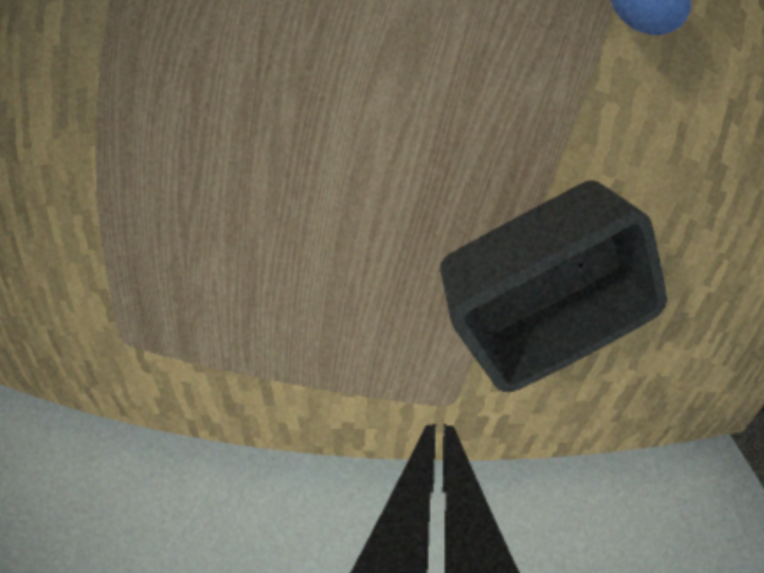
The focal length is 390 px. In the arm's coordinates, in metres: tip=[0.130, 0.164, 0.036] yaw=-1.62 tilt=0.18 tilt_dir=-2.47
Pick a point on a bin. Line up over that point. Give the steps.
Bin: at (554, 301)
Going straight down, the gripper lands at: (418, 261)
Error right in the picture ≈ 0.089 m
Error up in the picture ≈ -0.031 m
Picture right, in the arm's axes = (cos(yaw), sin(yaw)) = (cos(-1.62), sin(-1.62)) = (-0.049, -0.999)
Picture up, in the arm's axes = (-sin(yaw), cos(yaw)) = (0.999, -0.049)
Move = error right × picture right + error up × picture up = 0.089 × (-0.049, -0.999) + (-0.031) × (0.999, -0.049) = (-0.035, -0.087) m
Target = tip + move = (0.130, 0.164) + (-0.035, -0.087) = (0.095, 0.077) m
Distance to move = √((-0.035)² + (-0.087)²) = 0.094 m
Lined up to begin with (within 0.02 m)? 0.094 ≥ 0.02, so no
